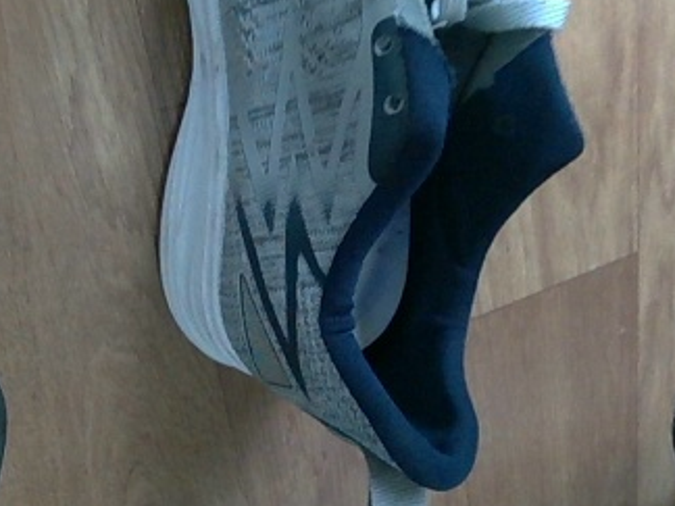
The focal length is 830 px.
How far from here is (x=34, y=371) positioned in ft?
0.989

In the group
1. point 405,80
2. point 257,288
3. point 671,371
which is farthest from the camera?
point 671,371

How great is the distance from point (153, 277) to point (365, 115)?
14.0 centimetres

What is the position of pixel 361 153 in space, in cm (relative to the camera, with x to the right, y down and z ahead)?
(0.6, -2.5, 20.5)

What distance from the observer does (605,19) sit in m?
0.364

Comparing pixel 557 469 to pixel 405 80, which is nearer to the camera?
pixel 405 80

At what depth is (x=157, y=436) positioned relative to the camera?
1.107 feet

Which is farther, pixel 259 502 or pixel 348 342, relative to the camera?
pixel 259 502

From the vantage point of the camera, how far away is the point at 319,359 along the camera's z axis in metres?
0.227

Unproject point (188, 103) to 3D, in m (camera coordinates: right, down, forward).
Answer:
(-0.052, -0.052, 0.283)

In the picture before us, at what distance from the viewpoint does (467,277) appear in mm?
238

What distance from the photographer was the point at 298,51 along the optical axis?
220 mm

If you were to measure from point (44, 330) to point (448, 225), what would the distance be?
15.6cm

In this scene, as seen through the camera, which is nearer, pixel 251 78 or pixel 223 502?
pixel 251 78

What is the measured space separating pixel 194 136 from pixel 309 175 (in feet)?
0.234

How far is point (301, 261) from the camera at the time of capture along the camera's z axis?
0.745 feet

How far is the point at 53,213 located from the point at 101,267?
28 millimetres

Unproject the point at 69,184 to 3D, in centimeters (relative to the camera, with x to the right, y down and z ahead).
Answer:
(-9.4, -2.4, 28.3)

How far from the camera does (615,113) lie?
1.261ft

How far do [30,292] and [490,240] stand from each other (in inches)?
6.45

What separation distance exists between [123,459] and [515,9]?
0.758 feet

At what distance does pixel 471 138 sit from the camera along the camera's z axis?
0.723ft

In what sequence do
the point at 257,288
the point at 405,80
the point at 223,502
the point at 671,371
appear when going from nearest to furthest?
1. the point at 405,80
2. the point at 257,288
3. the point at 223,502
4. the point at 671,371
